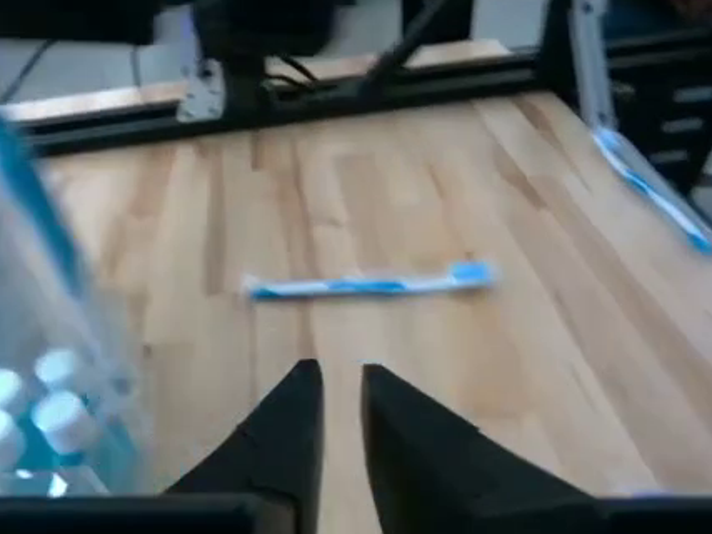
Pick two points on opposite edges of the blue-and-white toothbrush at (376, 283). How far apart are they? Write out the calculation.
True span ≈ 19.4 cm
Edges: (247, 293), (495, 274)
Span in the image = √((495 − 247)² + (293 − 274)²) = 249 px
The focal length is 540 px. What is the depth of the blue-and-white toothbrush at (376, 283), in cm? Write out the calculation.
Depth = focal length × true span ÷ span in the image = 540 × 19.4 ÷ 249 = 42.1 cm
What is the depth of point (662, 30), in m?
0.67
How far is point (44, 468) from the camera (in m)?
0.26
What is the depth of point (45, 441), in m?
0.26
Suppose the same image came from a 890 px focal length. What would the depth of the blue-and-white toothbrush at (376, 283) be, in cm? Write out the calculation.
Depth = focal length × true span ÷ span in the image = 890 × 19.4 ÷ 249 = 69.3 cm
